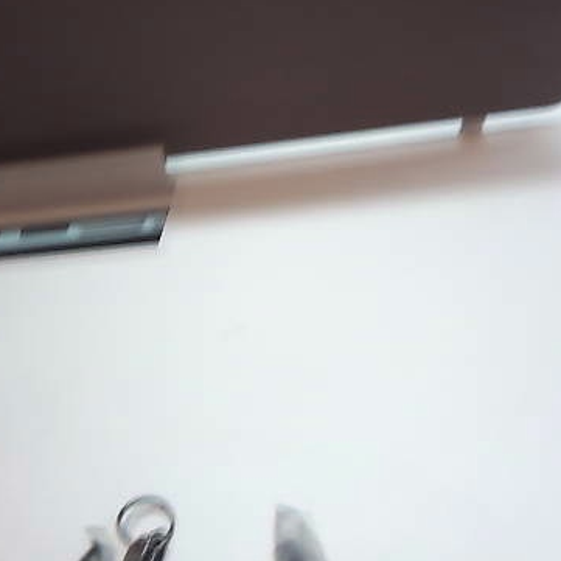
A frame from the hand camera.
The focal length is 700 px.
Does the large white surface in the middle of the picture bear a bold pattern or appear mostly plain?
The large white surface appears mostly plain, without a bold pattern.
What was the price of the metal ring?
The photo cannot show that.
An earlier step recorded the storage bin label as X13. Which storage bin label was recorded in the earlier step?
The label was X13.
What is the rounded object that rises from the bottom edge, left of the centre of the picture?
It appears to be a thin, dark metallic ring attached to something dark grey.
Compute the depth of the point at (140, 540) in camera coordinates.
Around 438 mm
